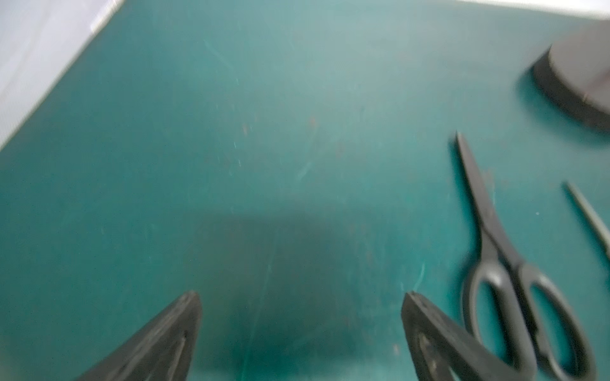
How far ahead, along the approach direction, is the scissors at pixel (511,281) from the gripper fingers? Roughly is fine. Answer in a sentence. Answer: Ignoring sideways offset, the scissors at pixel (511,281) is ahead of the fingertips along the gripper's pointing direction by 4 centimeters.
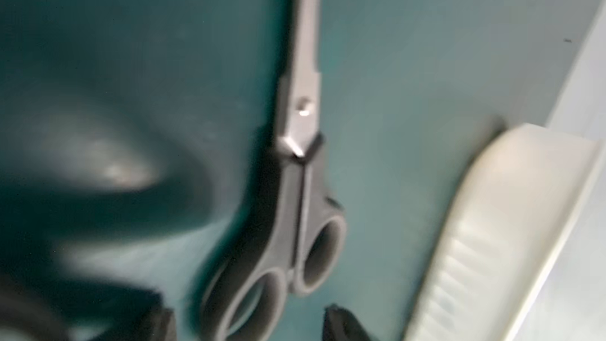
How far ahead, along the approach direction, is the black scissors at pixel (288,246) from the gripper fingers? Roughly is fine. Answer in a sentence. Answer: Ignoring sideways offset, the black scissors at pixel (288,246) is ahead of the fingertips along the gripper's pointing direction by 2 centimeters.
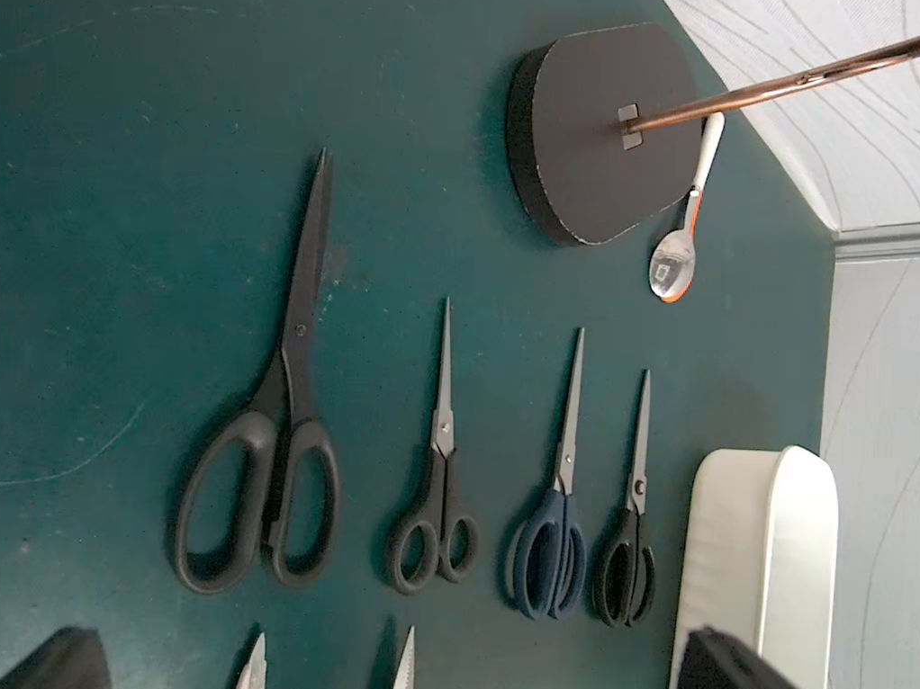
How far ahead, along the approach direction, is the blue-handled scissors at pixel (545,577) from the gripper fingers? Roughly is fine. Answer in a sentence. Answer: Ignoring sideways offset, the blue-handled scissors at pixel (545,577) is ahead of the fingertips along the gripper's pointing direction by 19 centimeters.
